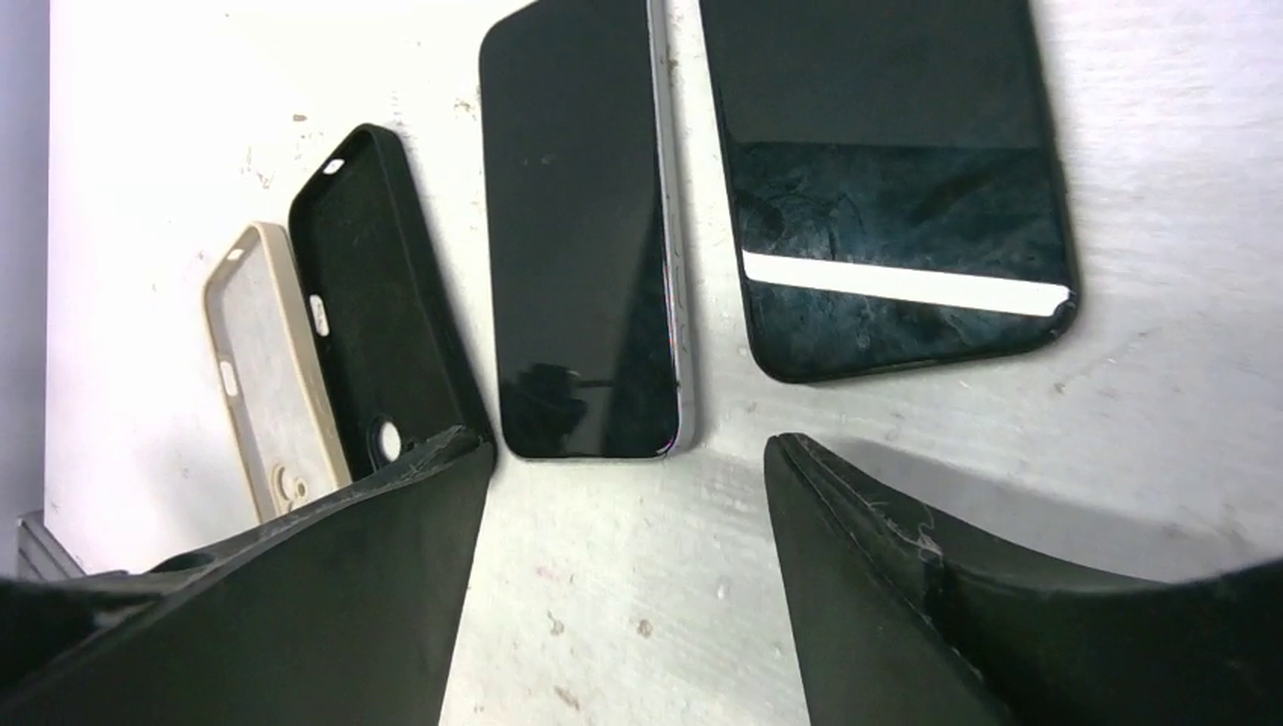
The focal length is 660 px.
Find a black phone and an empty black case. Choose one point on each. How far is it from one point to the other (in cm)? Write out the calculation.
Black phone: pixel (885, 182), depth ≈ 14.7 cm
Empty black case: pixel (378, 310), depth ≈ 26.5 cm
Difference in the image plane ≈ 16.1 cm
Depth difference = 26.5 − 14.7 = 11.8 cm
Straight-line distance = √(difference in the image plane² + depth difference²) = √(16.1² + 11.8²) = 20.0 cm
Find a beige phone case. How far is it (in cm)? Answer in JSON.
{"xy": [265, 371], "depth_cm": 32.6}
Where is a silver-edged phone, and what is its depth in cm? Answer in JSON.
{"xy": [583, 227], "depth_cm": 19.7}
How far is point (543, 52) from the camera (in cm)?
20.4
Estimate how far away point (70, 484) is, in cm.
52.8
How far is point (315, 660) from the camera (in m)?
0.070
